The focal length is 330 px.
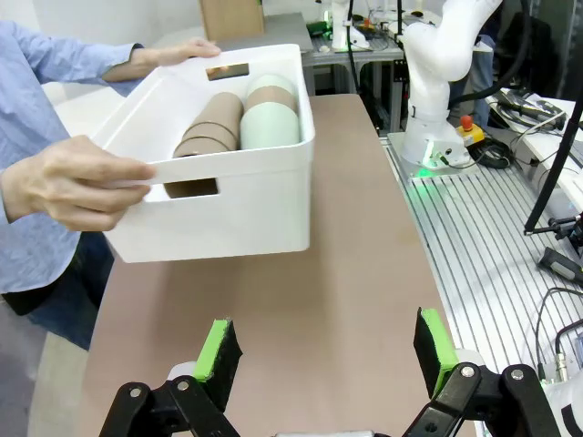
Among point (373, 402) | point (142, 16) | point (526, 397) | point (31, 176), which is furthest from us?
point (142, 16)

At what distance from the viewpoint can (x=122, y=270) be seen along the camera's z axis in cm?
59.2

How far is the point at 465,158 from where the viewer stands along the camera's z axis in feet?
2.971

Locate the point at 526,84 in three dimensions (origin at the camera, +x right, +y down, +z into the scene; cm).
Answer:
(197.0, -119.0, 211.0)

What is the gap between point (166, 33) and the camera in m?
2.802

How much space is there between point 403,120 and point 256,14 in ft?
4.171

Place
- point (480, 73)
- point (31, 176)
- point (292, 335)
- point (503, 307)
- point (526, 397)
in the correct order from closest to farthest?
point (526, 397) → point (31, 176) → point (292, 335) → point (503, 307) → point (480, 73)

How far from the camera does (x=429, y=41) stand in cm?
64.7

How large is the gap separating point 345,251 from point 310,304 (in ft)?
0.394

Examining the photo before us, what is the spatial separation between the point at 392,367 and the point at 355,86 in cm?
191.6

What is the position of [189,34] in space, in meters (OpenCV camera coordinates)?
(-0.929, -1.687, 2.477)

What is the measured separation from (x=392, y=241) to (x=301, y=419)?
341 mm

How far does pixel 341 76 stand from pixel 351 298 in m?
2.243

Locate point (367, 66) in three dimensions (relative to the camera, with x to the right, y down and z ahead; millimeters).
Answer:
(539, -1158, 2190)

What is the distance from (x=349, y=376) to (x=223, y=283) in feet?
0.858

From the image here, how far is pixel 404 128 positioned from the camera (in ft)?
7.153

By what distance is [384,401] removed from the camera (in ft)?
1.278

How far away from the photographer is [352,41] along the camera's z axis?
180.7 cm

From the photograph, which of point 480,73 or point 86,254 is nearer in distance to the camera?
point 86,254

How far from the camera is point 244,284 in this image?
1.792 feet

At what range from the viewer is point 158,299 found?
539 millimetres

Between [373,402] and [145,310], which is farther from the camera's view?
[145,310]
